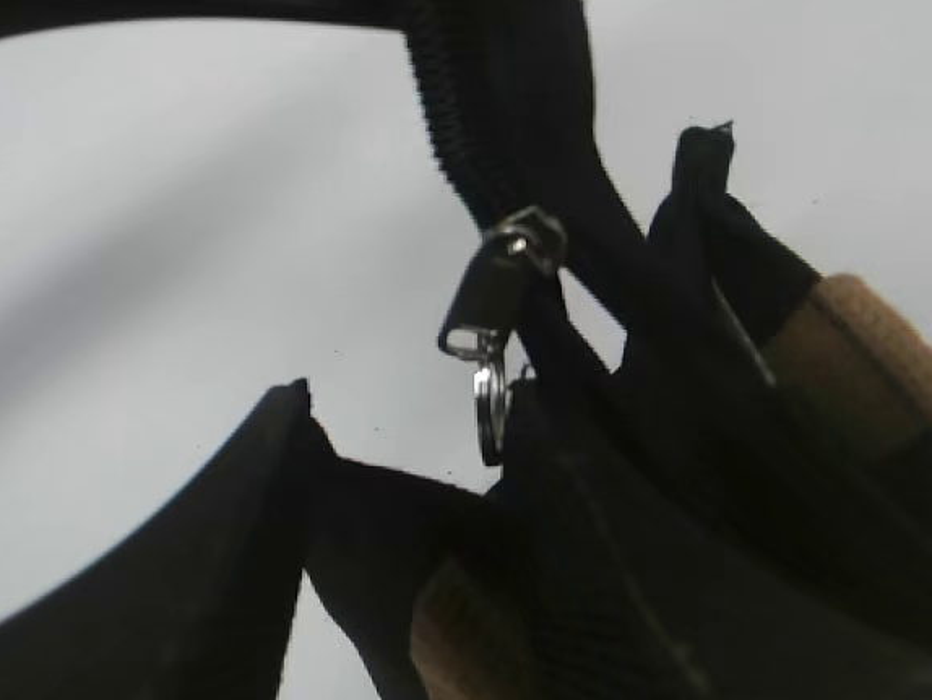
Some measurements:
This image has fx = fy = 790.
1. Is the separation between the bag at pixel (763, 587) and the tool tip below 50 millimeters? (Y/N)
N
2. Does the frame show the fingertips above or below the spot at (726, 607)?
above
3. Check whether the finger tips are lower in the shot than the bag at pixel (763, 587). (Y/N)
N
